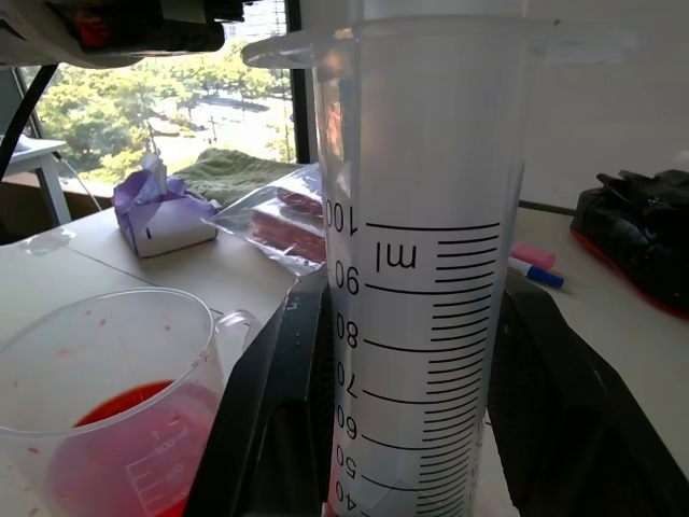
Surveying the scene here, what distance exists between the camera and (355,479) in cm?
8.4

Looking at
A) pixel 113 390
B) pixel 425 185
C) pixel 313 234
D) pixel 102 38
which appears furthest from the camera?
pixel 313 234

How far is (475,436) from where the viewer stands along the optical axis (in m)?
0.083

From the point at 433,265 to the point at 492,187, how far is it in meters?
0.015

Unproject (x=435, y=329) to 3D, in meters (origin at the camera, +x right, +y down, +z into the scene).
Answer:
(0.016, 0.011, 0.069)

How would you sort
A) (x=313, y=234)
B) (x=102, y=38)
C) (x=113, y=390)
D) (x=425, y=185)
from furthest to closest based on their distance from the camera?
(x=313, y=234), (x=113, y=390), (x=102, y=38), (x=425, y=185)

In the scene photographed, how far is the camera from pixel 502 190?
65 mm

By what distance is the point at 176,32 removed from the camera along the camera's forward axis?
4.81 inches

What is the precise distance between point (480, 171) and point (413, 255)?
0.052ft

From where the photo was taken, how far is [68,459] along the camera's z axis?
147 mm

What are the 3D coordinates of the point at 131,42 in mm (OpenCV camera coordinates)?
(-58, -61, 117)

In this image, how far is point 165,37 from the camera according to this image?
4.76 inches

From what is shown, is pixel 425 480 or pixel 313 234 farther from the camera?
pixel 313 234

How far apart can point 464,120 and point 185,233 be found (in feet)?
1.556

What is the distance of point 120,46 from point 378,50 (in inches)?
3.65

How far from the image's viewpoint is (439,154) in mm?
61

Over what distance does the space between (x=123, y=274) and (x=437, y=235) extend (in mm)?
468

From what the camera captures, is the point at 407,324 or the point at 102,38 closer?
the point at 407,324

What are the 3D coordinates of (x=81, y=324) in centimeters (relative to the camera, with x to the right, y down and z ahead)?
(-12.8, 3.2, 21.0)

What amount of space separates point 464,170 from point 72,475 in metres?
0.170

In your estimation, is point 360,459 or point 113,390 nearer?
point 360,459

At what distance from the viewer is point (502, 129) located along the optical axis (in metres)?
0.063

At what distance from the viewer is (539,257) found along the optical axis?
16.68 inches
